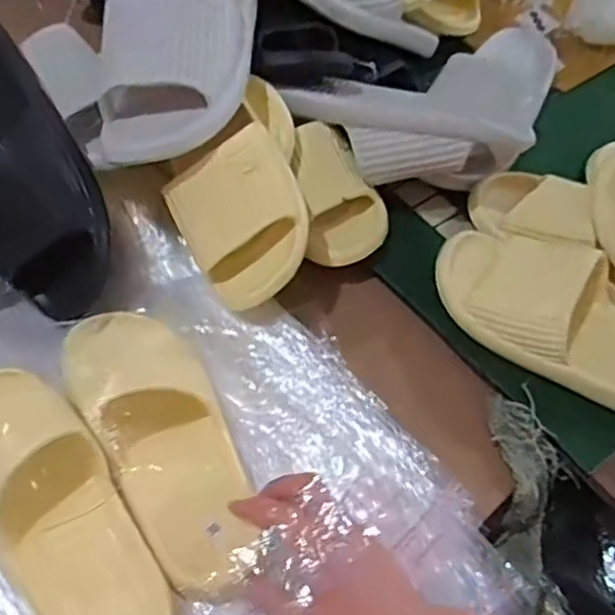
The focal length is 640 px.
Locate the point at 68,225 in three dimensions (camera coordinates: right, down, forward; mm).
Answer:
(-193, -60, 513)

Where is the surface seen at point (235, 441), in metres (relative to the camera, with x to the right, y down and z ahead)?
(-0.060, 0.111, 0.502)

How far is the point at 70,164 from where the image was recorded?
1.727ft

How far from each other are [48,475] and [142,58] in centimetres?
35.1

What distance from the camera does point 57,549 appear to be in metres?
0.400

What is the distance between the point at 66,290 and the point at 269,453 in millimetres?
216

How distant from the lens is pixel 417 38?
0.788 meters

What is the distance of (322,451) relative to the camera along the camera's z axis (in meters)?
0.493

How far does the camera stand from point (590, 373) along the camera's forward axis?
0.557 metres

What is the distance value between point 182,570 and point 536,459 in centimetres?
30.9

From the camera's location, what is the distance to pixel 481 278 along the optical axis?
0.615 meters

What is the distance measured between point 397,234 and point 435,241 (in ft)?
0.124

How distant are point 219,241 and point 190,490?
214mm

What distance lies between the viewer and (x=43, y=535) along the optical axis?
0.400m

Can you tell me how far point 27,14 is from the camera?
816 millimetres

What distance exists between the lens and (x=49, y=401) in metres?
0.447

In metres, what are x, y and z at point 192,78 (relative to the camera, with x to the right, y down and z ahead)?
(-0.098, -0.176, 0.557)
